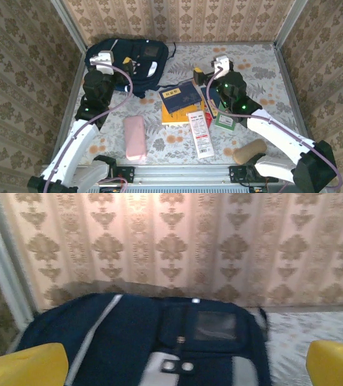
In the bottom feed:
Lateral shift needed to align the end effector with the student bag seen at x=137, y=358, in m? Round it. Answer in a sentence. To line the gripper up with the student bag seen at x=137, y=358, it needs to move 0.08 m to the left.
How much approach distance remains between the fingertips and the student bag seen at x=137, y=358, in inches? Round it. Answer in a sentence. The gripper's remaining advance to be level with the student bag seen at x=137, y=358 is 9 in.
